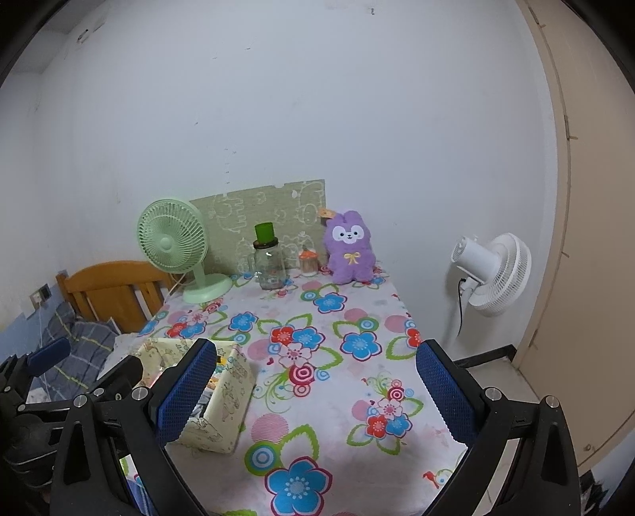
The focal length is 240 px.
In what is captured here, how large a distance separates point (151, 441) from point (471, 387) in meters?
0.10

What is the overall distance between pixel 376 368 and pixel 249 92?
0.81 metres

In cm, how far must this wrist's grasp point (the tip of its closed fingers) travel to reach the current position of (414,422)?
27.7

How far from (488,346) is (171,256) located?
1480 millimetres

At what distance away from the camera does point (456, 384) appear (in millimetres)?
71

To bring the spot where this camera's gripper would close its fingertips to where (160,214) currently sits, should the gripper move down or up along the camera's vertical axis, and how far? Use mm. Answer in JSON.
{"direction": "up", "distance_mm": 182}

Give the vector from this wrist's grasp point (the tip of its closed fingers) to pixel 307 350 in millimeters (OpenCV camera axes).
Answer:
(-17, 116, 333)

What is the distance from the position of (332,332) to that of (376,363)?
5.08 inches

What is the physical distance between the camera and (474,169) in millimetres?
683

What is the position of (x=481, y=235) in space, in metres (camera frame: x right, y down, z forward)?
(0.644, -0.140, 0.784)

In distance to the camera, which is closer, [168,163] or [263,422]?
[263,422]

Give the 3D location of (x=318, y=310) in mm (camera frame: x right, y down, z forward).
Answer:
(8, 93, 582)

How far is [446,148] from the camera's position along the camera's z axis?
65.9 centimetres

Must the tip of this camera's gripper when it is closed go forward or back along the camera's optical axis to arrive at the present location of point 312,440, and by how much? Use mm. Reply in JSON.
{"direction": "forward", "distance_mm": 154}

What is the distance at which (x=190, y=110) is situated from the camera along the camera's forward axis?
59.4 centimetres

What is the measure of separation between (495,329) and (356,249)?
3.126 feet

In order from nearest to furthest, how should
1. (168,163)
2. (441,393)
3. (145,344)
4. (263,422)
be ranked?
1. (441,393)
2. (263,422)
3. (145,344)
4. (168,163)

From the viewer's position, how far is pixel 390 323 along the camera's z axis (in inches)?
19.79

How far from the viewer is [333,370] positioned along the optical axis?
0.41 metres

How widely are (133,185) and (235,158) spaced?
43.0 centimetres

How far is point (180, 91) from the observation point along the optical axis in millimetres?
557

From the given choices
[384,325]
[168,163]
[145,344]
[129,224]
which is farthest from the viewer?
[129,224]

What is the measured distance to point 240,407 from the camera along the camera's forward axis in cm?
31.5

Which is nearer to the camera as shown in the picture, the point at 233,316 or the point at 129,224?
the point at 233,316

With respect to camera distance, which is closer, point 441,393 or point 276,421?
point 441,393

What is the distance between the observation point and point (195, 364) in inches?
3.42

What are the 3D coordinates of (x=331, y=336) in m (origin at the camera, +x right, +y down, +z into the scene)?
(0.032, 0.132, 0.491)
